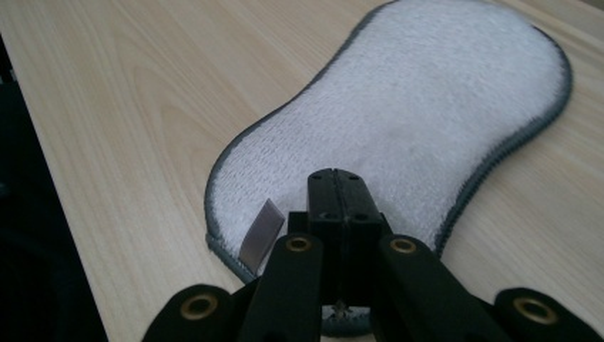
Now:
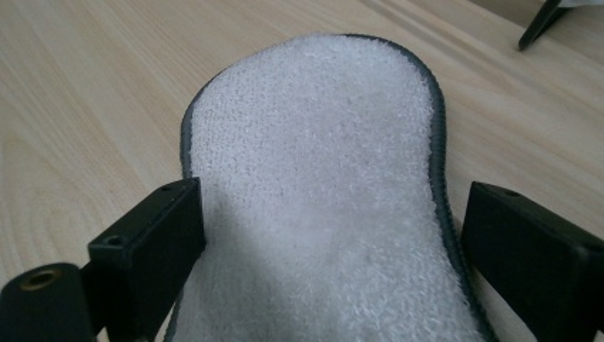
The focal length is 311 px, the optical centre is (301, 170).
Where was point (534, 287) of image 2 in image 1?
on the gripper
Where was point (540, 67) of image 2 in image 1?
out of view
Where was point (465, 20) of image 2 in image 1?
[579, 18]
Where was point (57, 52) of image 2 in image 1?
[197, 36]
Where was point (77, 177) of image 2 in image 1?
[228, 139]
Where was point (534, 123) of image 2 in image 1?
out of view
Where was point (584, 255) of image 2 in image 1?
on the gripper
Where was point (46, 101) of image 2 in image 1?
[192, 76]
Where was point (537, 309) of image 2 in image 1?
on the gripper
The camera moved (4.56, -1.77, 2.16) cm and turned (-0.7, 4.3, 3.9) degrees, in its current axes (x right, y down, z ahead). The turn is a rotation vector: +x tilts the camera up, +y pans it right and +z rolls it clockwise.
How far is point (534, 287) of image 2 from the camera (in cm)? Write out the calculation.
Match in image 1: it moves with the camera, so can't triangulate
Estimated depth ~ 6.6 cm
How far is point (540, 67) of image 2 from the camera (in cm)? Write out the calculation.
Match in image 1: out of view, so can't triangulate
Estimated depth ~ 12.5 cm
